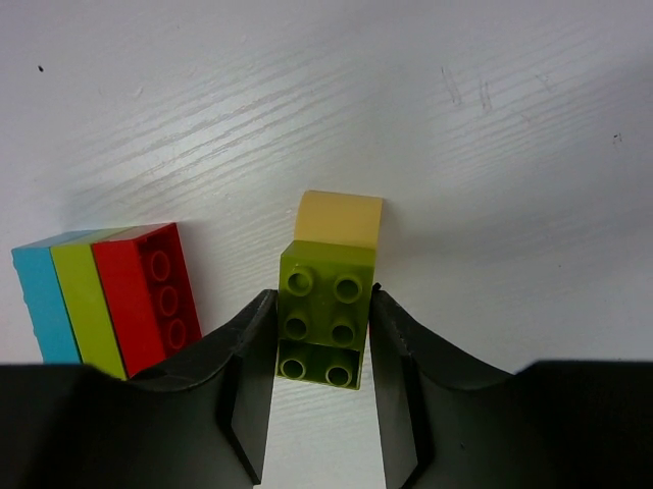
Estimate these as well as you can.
Point to a lime green brick, then give the depth in centimeters. Return JSON.
Answer: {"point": [324, 316], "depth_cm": 14}
Find the yellow brick and give the pixel. Return JSON.
Answer: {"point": [340, 219]}
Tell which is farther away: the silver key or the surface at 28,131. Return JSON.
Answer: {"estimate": null}
